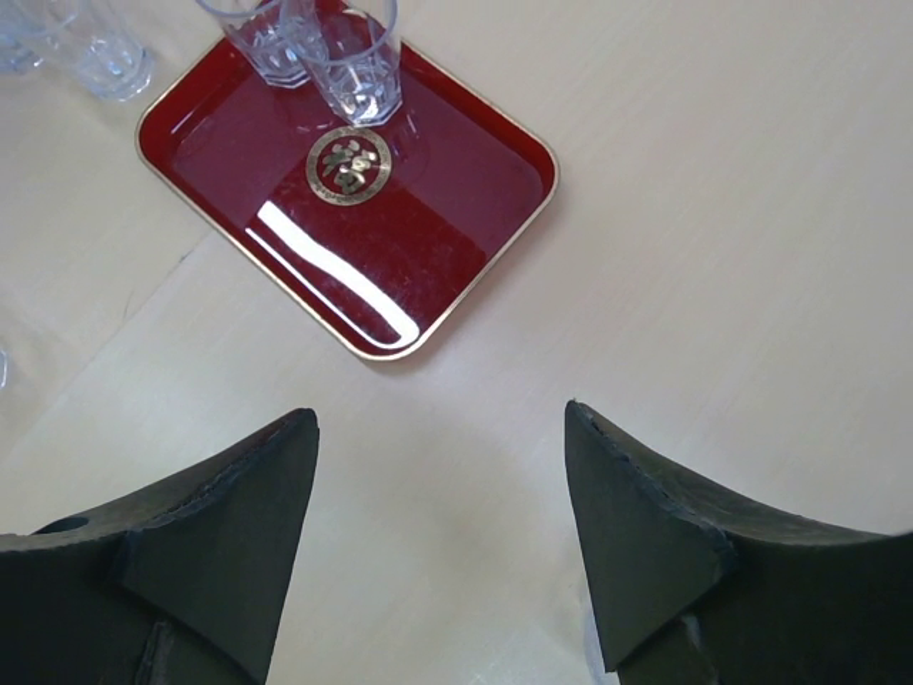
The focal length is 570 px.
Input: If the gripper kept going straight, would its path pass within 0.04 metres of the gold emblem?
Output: nope
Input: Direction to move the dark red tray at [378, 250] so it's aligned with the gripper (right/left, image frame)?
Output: right
